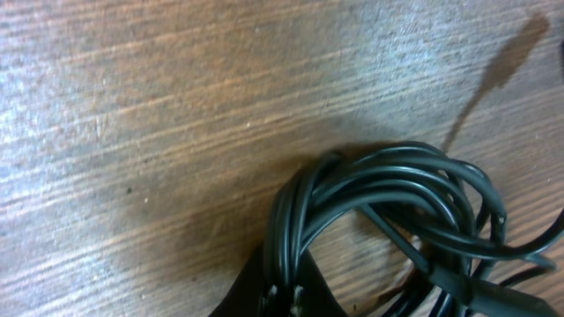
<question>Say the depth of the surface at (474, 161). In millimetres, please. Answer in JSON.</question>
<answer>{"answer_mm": 117}</answer>
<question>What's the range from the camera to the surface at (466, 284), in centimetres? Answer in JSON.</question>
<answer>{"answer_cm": 10}</answer>
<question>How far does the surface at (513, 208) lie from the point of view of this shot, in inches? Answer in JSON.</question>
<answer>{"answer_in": 5}</answer>
